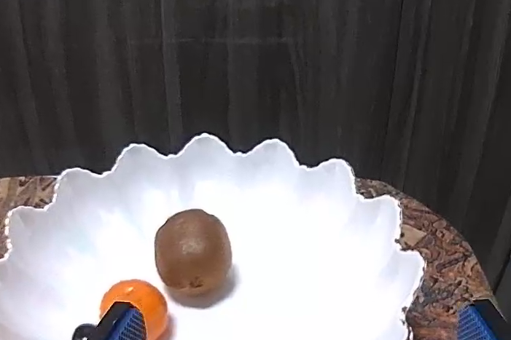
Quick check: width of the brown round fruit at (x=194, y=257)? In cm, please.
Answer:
5.2 cm.
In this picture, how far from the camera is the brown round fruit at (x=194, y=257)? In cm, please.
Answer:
28.9 cm.
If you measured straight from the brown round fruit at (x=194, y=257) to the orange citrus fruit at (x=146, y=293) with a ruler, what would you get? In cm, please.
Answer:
4.1 cm.
